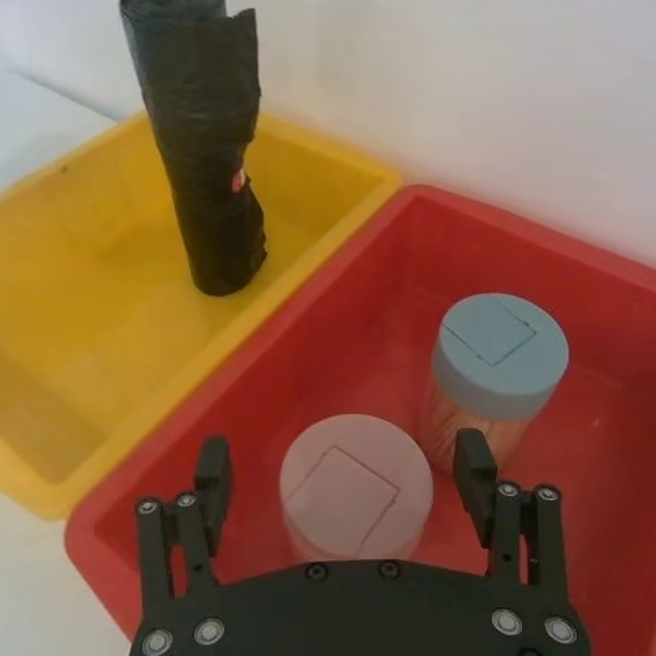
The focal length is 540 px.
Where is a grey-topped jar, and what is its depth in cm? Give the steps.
Location: (500, 354)
Opposite edges: (432, 372), (546, 400)
Size in the image = √((546 - 432)² + (400 - 372)²) = 117 px
Real size ≈ 4.5 cm
Depth = focal length × real size / size in the image = 540 × 4.5 / 117 = 20.8 cm
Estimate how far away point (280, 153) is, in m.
0.36
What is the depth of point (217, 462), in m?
0.16
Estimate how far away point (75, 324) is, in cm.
33.6
